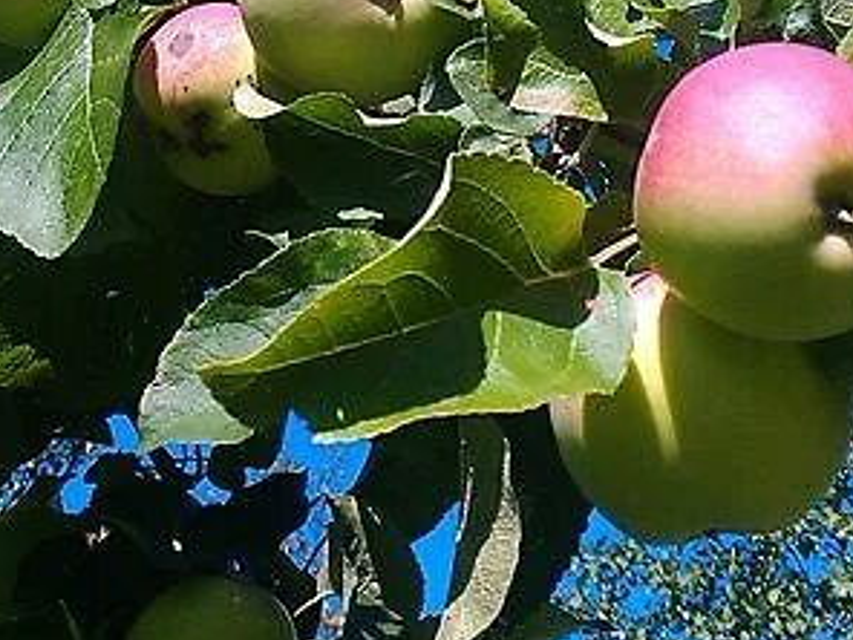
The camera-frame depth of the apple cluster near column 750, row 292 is 60 centimetres.
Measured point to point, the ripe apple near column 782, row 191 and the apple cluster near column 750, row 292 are 3 centimetres apart.
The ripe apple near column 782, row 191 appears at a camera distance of 58 centimetres.
